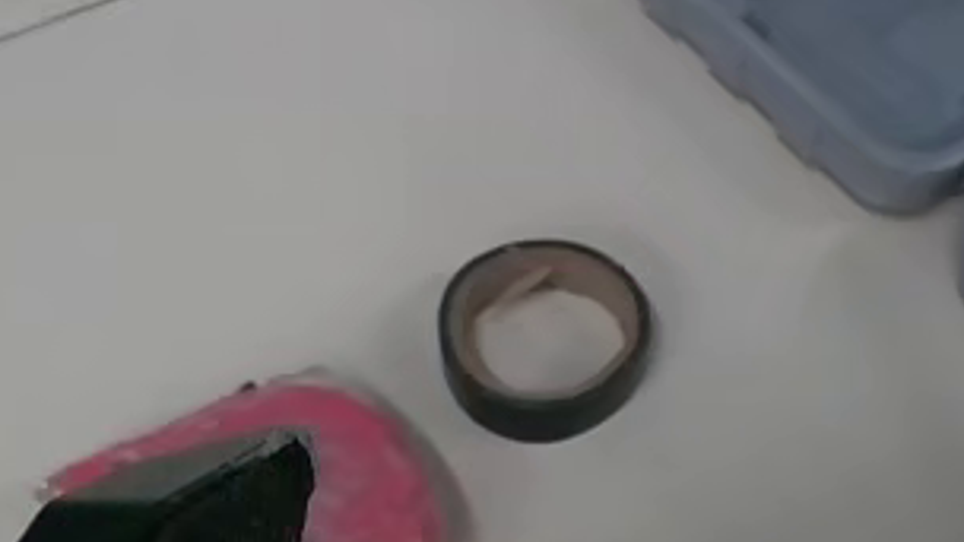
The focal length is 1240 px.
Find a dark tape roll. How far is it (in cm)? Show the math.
Position in the image: (508, 271)
Endpoints: (442, 342), (651, 342)
Apparent size = 651 - 442 = 209 px
True size ≈ 4.2 cm
Distance = focal length × true size / apparent size = 1240 × 4.2 / 209 = 24.9 cm
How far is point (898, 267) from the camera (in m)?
0.276
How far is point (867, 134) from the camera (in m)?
0.277
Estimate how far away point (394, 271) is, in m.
0.271
